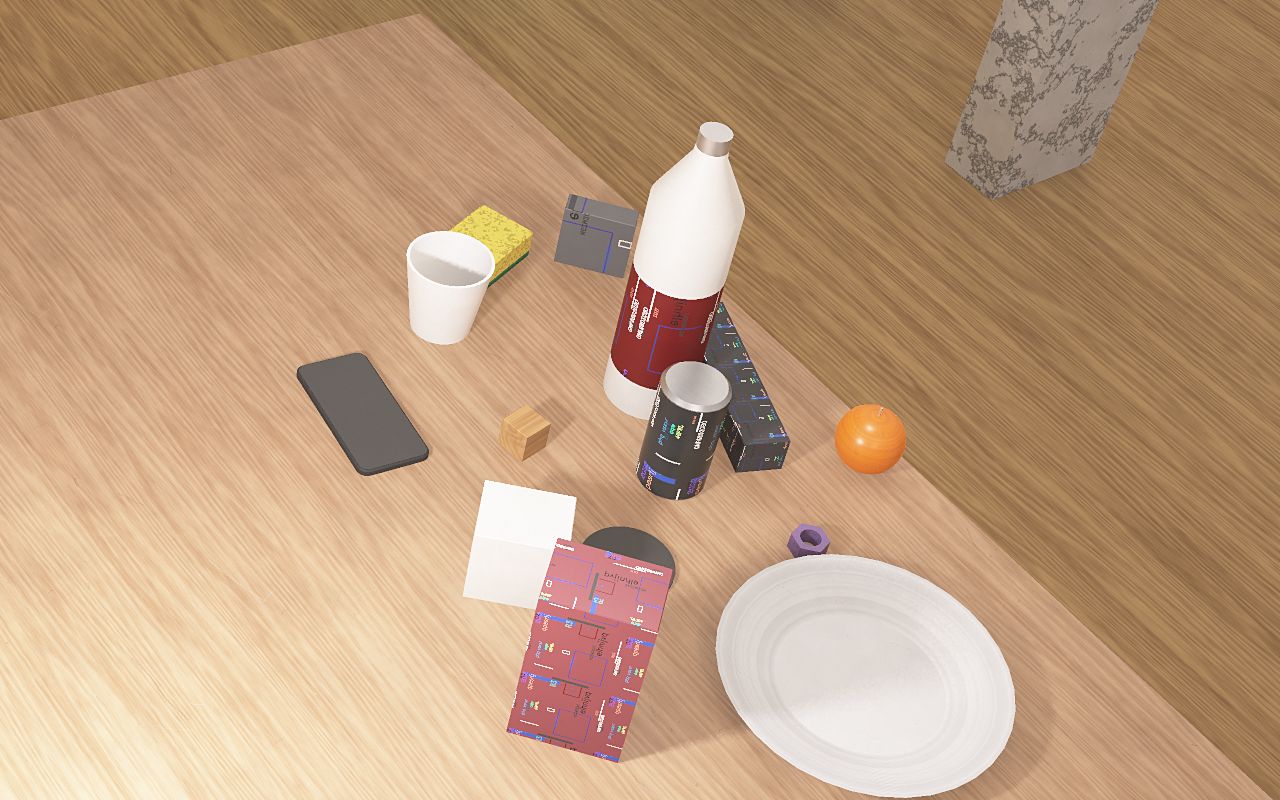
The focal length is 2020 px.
Please verify whether the lens is less than 5 m from the box @ (596, 236).
yes
Depth of the block @ (524, 432) from the viewer? Answer in m. Round it. Leave out the unit.
1.8
Could you tell me how far apart the block @ (524, 432) and the bottle @ (676, 271) really are? Answer in m. Round it. Leave out the unit.
0.2
Please determine how far apart the box @ (596, 236) and the can @ (683, 430) are. Answer in m. Round it. Leave out the unit.
0.3
Please tell me the depth of the point at (737, 94) as seen from the camera. Answer in m. Round it. Leave out the unit.
4.0
